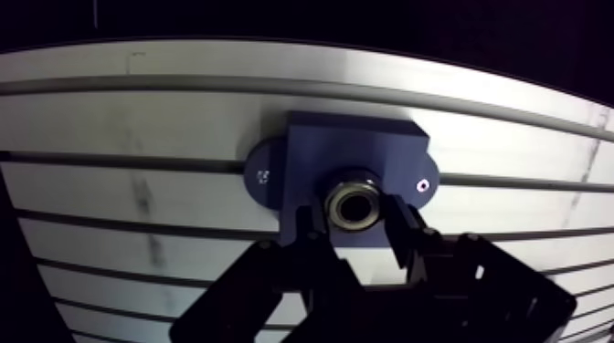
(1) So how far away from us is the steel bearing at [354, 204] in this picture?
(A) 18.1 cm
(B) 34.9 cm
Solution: (A)
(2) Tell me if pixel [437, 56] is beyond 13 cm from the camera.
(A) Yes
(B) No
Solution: (A)
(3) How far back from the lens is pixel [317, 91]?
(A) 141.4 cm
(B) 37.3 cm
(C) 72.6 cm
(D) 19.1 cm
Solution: (D)
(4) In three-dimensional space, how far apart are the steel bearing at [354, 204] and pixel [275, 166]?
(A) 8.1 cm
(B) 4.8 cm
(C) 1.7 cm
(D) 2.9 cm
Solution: (B)
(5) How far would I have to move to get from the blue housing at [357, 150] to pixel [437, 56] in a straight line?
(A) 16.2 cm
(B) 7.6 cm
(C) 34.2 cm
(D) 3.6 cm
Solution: (B)
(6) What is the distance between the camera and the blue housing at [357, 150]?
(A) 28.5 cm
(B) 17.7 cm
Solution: (B)
